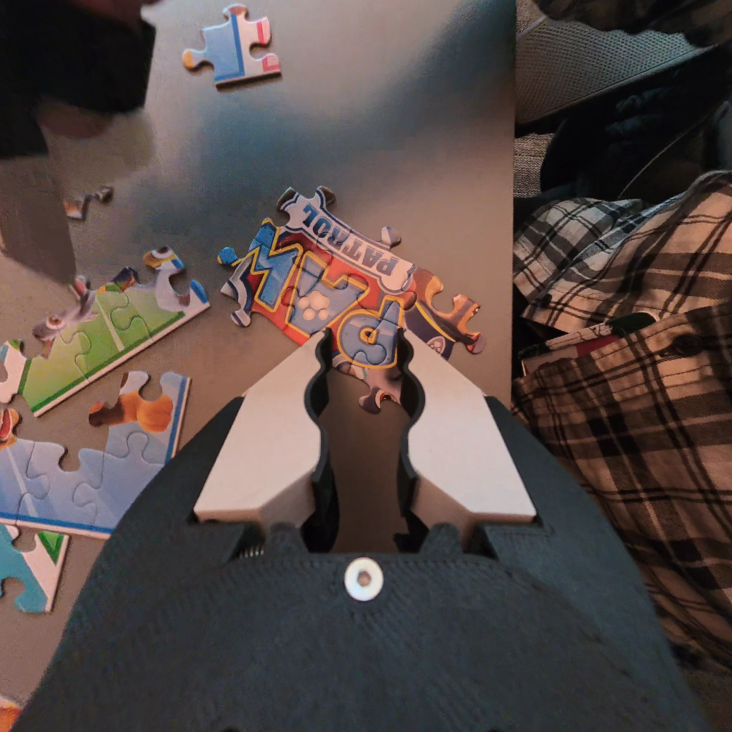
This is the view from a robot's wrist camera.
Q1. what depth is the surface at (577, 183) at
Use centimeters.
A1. The depth is 40.5 cm.

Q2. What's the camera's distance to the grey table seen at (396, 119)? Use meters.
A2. Estimated at 0.162 m.

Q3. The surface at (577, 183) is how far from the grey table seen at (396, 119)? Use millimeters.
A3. 374 mm

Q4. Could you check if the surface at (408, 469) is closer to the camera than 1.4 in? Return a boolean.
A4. false

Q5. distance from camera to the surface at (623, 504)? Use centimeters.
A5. I'd say 19.5 cm.

